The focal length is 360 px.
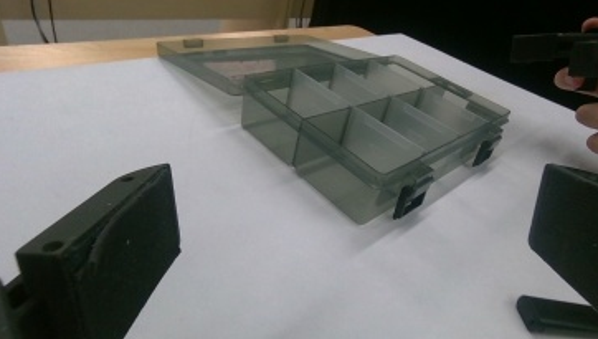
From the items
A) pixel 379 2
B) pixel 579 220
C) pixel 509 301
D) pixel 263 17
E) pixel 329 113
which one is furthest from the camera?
pixel 263 17

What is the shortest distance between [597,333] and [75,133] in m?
0.32

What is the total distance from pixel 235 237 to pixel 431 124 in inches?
6.49

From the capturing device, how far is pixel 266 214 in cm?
21.0

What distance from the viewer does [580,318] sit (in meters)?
0.18

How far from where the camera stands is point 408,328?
0.548 feet

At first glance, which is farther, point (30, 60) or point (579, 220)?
point (30, 60)

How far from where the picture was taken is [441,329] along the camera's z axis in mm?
169

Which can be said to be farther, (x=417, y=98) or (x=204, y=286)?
(x=417, y=98)

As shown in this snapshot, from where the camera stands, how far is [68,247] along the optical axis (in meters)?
0.06

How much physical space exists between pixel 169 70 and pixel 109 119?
0.317ft

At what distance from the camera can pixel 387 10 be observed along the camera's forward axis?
1222 mm

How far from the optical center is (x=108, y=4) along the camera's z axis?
1359 mm

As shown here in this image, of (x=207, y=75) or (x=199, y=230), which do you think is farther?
(x=207, y=75)

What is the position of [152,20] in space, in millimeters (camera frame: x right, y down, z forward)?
(-597, -609, 1492)

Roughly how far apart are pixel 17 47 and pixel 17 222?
26.5cm

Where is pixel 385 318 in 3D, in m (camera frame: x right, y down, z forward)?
(0.042, 0.071, 0.169)

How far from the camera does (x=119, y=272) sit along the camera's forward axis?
68 millimetres

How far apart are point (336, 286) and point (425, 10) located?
114.4 cm

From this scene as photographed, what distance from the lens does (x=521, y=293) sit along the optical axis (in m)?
0.20

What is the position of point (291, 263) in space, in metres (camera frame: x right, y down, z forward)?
(-0.004, 0.048, 0.185)

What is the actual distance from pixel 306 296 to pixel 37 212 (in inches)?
5.48

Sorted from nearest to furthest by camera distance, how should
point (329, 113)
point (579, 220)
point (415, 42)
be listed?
1. point (579, 220)
2. point (329, 113)
3. point (415, 42)
